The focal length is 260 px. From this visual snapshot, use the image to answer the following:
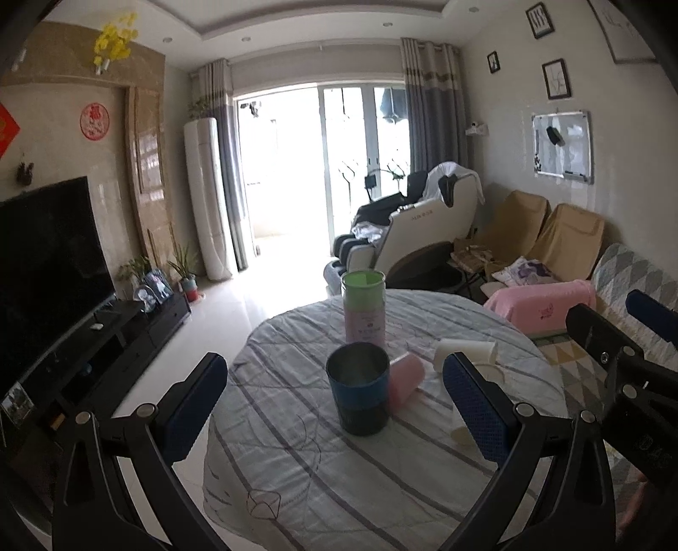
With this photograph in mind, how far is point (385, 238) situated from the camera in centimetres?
175.1

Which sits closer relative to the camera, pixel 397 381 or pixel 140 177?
pixel 397 381

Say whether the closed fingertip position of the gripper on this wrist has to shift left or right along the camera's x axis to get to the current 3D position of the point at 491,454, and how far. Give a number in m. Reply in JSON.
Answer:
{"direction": "right", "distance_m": 0.050}

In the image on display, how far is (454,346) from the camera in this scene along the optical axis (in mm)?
336

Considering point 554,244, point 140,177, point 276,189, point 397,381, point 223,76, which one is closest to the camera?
point 397,381

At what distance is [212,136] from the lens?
2142 mm

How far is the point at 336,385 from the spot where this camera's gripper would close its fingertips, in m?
0.13

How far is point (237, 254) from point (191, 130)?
148.0 centimetres

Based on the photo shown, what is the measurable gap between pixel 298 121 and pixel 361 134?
0.87 metres

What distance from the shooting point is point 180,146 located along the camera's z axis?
2157 mm

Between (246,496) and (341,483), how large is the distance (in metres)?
0.11

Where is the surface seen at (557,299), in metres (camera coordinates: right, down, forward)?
(0.903, 0.082, 0.762)

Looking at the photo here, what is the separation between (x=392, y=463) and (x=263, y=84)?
3.15 meters

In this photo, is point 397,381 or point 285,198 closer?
point 397,381

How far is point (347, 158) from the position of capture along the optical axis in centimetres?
271.0

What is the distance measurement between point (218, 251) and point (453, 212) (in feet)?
7.45

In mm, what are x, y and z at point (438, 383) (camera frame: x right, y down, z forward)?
(155, 153, 339)

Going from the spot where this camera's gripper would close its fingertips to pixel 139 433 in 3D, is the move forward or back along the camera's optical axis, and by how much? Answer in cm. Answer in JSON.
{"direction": "back", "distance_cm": 8.2}

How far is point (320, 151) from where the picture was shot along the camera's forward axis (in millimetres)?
2698

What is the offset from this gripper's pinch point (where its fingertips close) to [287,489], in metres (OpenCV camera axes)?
(-0.049, 0.191, 0.079)

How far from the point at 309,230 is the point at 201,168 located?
5.450 ft

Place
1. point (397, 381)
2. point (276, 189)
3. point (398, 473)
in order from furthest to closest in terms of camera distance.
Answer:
1. point (276, 189)
2. point (397, 381)
3. point (398, 473)

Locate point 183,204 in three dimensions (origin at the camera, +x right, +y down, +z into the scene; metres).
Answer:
(-1.567, -0.778, 2.338)

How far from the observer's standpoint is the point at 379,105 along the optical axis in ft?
8.08

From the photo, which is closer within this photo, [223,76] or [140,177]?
[140,177]

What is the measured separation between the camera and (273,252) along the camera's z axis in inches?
131.43

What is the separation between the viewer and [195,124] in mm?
1973
